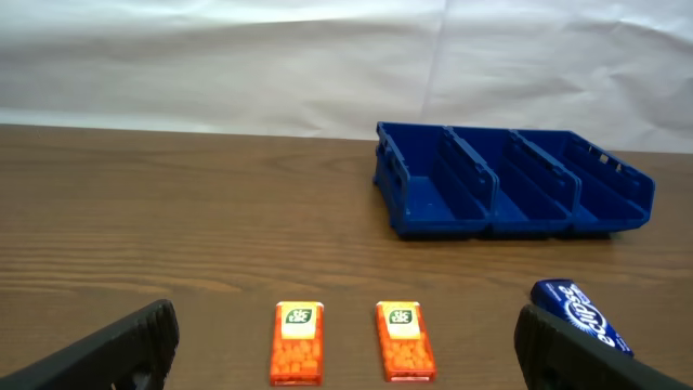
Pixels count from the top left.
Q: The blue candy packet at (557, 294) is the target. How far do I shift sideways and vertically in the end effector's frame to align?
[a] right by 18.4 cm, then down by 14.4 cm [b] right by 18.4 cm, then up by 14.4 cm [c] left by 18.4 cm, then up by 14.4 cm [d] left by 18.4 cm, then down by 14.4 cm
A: [a] right by 18.4 cm, then down by 14.4 cm
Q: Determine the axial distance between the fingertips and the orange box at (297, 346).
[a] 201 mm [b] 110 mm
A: [b] 110 mm
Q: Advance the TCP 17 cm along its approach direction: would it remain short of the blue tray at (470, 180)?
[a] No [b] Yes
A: [b] Yes
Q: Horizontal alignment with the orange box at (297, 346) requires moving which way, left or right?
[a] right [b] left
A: [b] left
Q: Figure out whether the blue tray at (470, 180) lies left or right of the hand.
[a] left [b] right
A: [b] right
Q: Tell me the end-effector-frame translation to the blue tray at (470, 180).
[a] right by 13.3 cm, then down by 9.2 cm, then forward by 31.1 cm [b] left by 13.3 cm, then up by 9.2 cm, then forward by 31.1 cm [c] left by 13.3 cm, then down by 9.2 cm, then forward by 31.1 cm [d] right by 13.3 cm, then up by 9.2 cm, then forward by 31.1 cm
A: [a] right by 13.3 cm, then down by 9.2 cm, then forward by 31.1 cm
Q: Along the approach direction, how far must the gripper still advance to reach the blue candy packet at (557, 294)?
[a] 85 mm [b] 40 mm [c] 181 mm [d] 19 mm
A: [c] 181 mm
